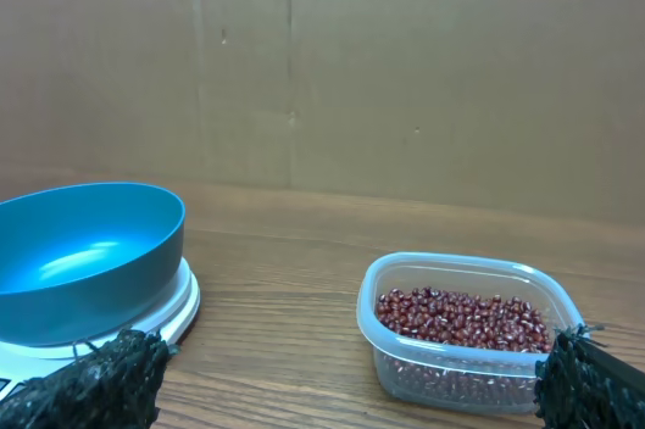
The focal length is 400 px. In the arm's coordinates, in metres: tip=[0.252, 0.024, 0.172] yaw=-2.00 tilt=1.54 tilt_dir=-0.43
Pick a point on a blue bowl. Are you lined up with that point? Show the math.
Blue bowl: pixel (74, 265)
Going straight down, the gripper lands: below the picture
Offset right in the picture ≈ -0.252 m
Offset up in the picture ≈ 0.228 m
Picture right, in the arm's axes = (cos(yaw), sin(yaw)) = (cos(-2.00), sin(-2.00)) = (-0.416, -0.909)
Picture up, in the arm's axes = (-sin(yaw), cos(yaw)) = (0.909, -0.416)
Move = offset right × picture right + offset up × picture up = -0.252 × (-0.416, -0.909) + 0.228 × (0.909, -0.416) = (0.312, 0.134) m
Target = tip + move = (0.252, 0.024) + (0.312, 0.134) = (0.564, 0.158) m
Length of the move = √(0.312² + 0.134²) = 0.340 m
Lined up (within 0.02 m)? 0.340 ≥ 0.02, so no
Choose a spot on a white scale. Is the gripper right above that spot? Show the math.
White scale: pixel (181, 310)
Going straight down, the gripper lands: below the picture
Offset right in the picture ≈ -0.143 m
Offset up in the picture ≈ 0.195 m
Picture right, in the arm's axes = (cos(yaw), sin(yaw)) = (cos(-2.00), sin(-2.00)) = (-0.416, -0.909)
Picture up, in the arm's axes = (-sin(yaw), cos(yaw)) = (0.909, -0.416)
Move = offset right × picture right + offset up × picture up = -0.143 × (-0.416, -0.909) + 0.195 × (0.909, -0.416) = (0.237, 0.049) m
Target = tip + move = (0.252, 0.024) + (0.237, 0.049) = (0.489, 0.073) m
Length of the move = √(0.237² + 0.049²) = 0.242 m
Lined up (within 0.02 m)? 0.242 ≥ 0.02, so no
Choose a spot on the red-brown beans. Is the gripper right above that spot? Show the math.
Red-brown beans: pixel (459, 318)
Going straight down, the gripper lands: below the picture
Offset right in the picture ≈ 0.088 m
Offset up in the picture ≈ 0.175 m
Picture right, in the arm's axes = (cos(yaw), sin(yaw)) = (cos(-2.00), sin(-2.00)) = (-0.416, -0.909)
Picture up, in the arm's axes = (-sin(yaw), cos(yaw)) = (0.909, -0.416)
Move = offset right × picture right + offset up × picture up = 0.088 × (-0.416, -0.909) + 0.175 × (0.909, -0.416) = (0.122, -0.153) m
Target = tip + move = (0.252, 0.024) + (0.122, -0.153) = (0.374, -0.129) m
Length of the move = √(0.122² + (-0.153)²) = 0.196 m
Lined up (within 0.02 m)? 0.196 ≥ 0.02, so no
